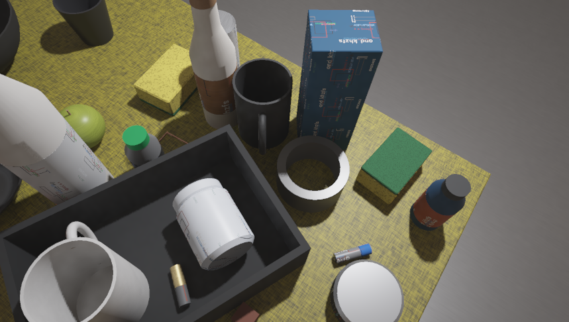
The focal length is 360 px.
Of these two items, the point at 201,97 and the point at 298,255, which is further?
the point at 201,97

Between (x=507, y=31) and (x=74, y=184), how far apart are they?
1978 millimetres

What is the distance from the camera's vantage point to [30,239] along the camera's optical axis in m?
0.438

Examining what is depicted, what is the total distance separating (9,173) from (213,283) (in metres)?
0.340

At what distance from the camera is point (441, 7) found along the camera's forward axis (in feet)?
5.952

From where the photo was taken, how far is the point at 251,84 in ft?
1.778

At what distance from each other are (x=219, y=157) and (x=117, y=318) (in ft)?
0.792

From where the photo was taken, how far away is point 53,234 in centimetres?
45.5

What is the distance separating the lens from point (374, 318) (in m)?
0.419

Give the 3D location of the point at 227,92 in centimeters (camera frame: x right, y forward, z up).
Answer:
(-7.9, 50.6, 9.6)

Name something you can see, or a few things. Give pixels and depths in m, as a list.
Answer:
- bottle [440,202]: 0.445 m
- mug [83,283]: 0.449 m
- sponge [168,81]: 0.572 m
- can [366,293]: 0.432 m

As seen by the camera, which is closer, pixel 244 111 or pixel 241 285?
pixel 241 285

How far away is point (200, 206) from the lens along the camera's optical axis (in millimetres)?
434

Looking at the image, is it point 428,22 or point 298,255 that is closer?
point 298,255

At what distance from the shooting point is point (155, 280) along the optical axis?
0.460 meters

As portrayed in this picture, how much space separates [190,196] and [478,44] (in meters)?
1.722

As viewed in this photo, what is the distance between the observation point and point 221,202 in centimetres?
44.4

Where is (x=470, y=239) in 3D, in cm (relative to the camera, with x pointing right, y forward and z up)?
(63.3, 123.5, -26.9)
